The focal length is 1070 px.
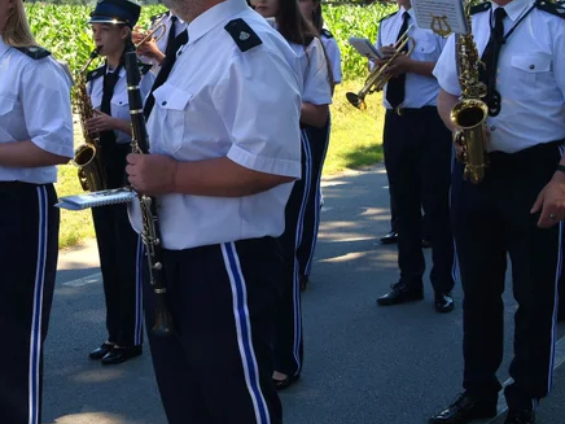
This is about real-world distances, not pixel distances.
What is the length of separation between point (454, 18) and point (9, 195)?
2.08 m

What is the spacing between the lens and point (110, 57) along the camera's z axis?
250 inches

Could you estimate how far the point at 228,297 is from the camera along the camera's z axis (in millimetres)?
3365

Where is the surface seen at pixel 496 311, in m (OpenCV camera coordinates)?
(0.99, 0.46, 5.18)

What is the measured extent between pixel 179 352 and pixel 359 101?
410 cm

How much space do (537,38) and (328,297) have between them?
308 cm

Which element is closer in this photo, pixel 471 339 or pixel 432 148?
pixel 471 339

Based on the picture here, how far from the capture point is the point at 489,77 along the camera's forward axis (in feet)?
16.3

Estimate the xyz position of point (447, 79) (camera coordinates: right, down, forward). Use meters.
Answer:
(0.77, -0.62, 5.08)

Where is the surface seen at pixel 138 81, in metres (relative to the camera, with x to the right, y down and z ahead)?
(-0.46, -0.42, 3.39)

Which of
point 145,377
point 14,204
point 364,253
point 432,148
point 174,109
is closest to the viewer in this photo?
point 174,109

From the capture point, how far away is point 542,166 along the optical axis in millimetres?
4950

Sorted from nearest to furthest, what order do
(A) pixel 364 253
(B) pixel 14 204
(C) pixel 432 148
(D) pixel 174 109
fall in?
(D) pixel 174 109, (B) pixel 14 204, (C) pixel 432 148, (A) pixel 364 253

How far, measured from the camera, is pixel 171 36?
3538mm

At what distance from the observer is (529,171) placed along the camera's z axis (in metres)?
4.95

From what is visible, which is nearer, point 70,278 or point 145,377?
point 145,377

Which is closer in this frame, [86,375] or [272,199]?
[272,199]

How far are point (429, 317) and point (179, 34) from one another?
402 centimetres

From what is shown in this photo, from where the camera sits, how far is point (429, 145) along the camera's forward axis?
7.36 m

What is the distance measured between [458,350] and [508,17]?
215cm

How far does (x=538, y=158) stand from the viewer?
494cm

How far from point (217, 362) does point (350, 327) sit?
11.4 ft

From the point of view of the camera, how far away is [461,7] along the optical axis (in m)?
4.75
